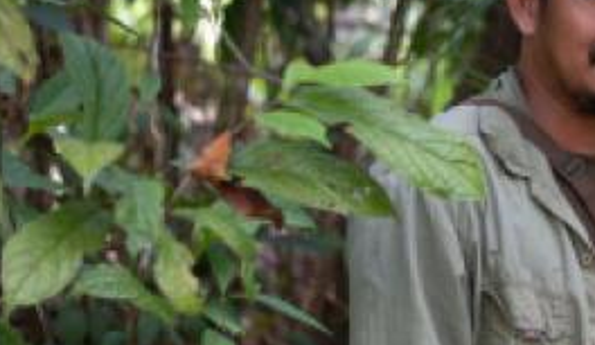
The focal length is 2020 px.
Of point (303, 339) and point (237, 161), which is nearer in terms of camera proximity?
point (237, 161)

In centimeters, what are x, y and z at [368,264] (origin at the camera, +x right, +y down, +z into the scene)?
(9, 11, 246)

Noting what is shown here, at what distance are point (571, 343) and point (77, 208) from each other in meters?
0.77

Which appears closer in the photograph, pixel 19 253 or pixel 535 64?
pixel 19 253

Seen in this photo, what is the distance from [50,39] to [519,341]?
121 centimetres

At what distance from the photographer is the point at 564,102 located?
8.66 ft

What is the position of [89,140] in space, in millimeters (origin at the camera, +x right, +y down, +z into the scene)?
(-203, -31, 1978)

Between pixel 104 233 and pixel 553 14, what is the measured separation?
34.5 inches

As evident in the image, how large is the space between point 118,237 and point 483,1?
1044 millimetres

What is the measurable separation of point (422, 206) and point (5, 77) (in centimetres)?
55

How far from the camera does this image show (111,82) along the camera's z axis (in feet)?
6.64

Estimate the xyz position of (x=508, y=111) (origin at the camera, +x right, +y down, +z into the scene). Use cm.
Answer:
(28, -8, 264)

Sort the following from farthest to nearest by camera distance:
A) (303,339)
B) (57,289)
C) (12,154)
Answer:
1. (303,339)
2. (12,154)
3. (57,289)

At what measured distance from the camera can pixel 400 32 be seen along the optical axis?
3.62m

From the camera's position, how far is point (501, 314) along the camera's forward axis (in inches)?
97.2

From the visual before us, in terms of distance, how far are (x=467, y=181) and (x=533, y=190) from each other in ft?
1.70

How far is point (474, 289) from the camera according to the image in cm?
246

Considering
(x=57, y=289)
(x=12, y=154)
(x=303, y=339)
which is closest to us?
(x=57, y=289)

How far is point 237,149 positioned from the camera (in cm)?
217

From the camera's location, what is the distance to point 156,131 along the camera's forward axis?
2.46m

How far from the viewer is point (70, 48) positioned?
6.61 ft

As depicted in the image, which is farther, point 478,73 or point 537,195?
point 478,73

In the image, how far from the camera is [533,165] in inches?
101
